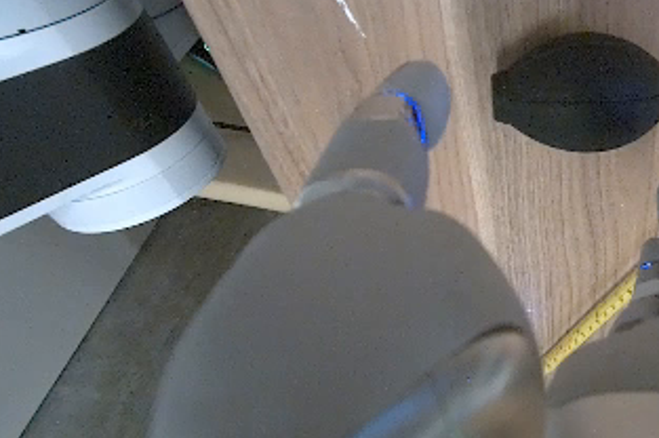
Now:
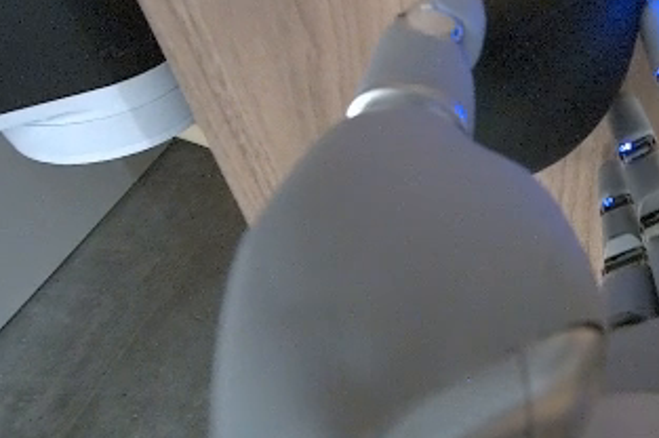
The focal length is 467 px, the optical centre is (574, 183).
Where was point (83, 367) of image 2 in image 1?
[121, 436]
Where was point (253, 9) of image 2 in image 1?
[308, 61]
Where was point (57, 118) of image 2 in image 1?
[98, 192]
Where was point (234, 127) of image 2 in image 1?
[295, 157]
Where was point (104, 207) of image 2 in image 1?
[114, 280]
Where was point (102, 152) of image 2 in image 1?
[140, 215]
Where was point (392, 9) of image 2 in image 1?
[414, 42]
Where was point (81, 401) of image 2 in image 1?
out of view
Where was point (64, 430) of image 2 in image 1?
out of view
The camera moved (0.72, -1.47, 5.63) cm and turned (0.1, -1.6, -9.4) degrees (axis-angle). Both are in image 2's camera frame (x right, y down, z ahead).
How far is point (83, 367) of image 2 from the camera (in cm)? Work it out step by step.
Match in image 1: (121, 436)
Lens distortion: small, but non-square pixels can throw off triangulation
Depth by eye: about 92.1 cm
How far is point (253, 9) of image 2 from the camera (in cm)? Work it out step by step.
Match in image 1: (308, 61)
Lens distortion: small, but non-square pixels can throw off triangulation
Depth by eye: about 17.2 cm
